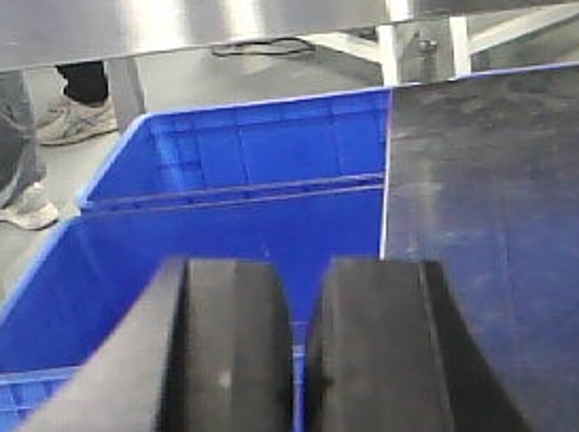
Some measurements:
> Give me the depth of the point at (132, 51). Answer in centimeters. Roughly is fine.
69 cm
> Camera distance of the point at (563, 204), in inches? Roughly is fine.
20 in
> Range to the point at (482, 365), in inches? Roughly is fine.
4 in
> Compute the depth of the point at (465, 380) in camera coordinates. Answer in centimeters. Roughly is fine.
10 cm
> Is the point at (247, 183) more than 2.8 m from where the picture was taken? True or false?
false
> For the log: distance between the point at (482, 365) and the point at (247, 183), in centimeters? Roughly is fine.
139 cm
